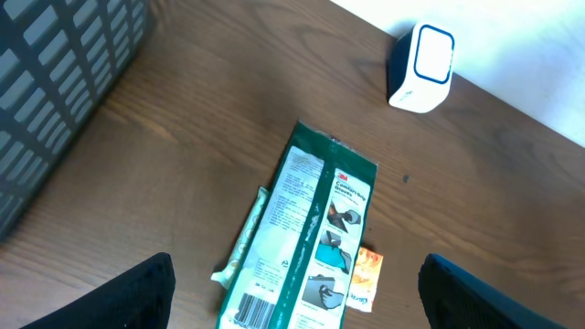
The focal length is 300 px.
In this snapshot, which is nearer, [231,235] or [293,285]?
[293,285]

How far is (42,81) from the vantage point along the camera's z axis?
0.652 feet

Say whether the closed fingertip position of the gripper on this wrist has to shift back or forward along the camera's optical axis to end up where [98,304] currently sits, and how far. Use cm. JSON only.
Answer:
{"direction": "back", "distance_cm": 3.3}

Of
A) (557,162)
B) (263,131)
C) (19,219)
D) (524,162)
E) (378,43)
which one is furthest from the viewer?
(557,162)

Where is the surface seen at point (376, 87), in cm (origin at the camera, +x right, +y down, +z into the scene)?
(14.0, -13.4, 51.0)

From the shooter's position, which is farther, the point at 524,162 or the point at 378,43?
the point at 524,162

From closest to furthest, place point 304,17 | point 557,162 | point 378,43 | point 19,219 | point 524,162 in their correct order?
point 19,219, point 304,17, point 378,43, point 524,162, point 557,162

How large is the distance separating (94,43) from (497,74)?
0.661 meters

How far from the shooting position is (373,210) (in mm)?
445

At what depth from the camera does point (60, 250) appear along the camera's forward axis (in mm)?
300

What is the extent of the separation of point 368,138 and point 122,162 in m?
0.347

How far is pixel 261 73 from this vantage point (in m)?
0.438

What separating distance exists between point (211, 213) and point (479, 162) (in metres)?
0.492

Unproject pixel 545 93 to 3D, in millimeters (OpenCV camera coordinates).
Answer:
(502, -143, 588)

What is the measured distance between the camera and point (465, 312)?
7.3 centimetres

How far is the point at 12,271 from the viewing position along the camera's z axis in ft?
0.928

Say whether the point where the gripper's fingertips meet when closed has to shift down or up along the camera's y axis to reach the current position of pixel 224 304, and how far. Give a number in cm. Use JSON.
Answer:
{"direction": "down", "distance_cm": 11.0}

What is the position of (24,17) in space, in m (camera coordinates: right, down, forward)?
(-0.145, -0.079, 0.158)

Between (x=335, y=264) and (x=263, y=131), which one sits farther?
(x=263, y=131)

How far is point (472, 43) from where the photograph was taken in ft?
1.748

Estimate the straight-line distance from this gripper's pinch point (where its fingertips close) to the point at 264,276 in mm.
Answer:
246

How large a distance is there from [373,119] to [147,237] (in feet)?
1.213

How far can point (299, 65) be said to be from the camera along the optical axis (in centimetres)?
46.6

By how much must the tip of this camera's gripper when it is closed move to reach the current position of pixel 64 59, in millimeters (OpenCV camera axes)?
(-163, -109, 114)

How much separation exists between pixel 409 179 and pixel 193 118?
1.127ft

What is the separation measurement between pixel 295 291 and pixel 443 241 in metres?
0.283

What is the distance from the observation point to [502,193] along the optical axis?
555 millimetres
